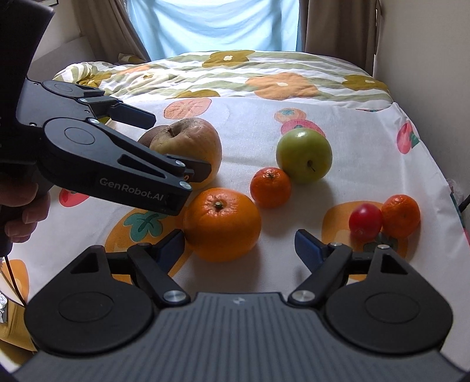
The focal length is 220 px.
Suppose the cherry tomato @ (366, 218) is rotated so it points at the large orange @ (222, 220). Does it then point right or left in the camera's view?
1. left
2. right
1
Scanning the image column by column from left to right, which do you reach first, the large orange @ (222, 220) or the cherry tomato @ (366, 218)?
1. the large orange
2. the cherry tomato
1
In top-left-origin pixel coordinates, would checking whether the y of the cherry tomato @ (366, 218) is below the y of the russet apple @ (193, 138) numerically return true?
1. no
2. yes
1
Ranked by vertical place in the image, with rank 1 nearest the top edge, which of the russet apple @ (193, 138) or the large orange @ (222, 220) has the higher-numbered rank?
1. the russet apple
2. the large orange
2
